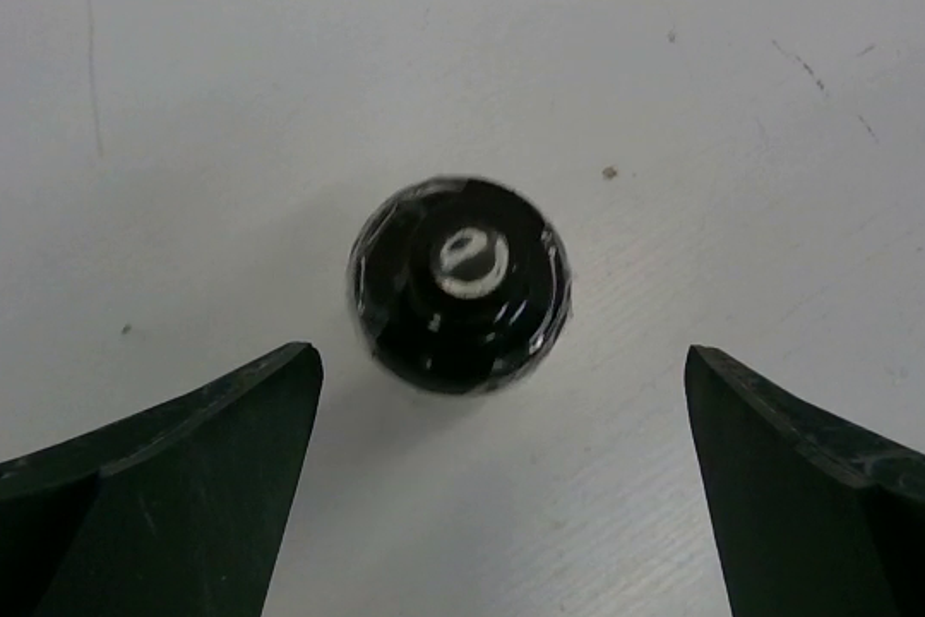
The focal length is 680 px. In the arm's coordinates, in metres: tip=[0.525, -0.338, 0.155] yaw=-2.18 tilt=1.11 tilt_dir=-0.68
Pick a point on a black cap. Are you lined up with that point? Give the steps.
Black cap: at (463, 285)
Spot straight below the gripper: (493, 369)
Gap right in the picture: about -0.009 m
Gap up in the picture: about 0.015 m
Picture right, in the arm's axes = (cos(yaw), sin(yaw)) = (cos(-2.18), sin(-2.18)) = (-0.572, -0.820)
Picture up, in the arm's axes = (-sin(yaw), cos(yaw)) = (0.820, -0.572)
Move = gap right * picture right + gap up * picture up = -0.009 * (-0.572, -0.820) + 0.015 * (0.820, -0.572) = (0.017, -0.001) m
Goal = tip + move = (0.525, -0.338) + (0.017, -0.001) = (0.542, -0.339) m
Distance to move = sqrt(0.017^2 + (-0.001)^2) = 0.017 m
Lined up (within 0.02 m)? 0.017 < 0.02, so yes
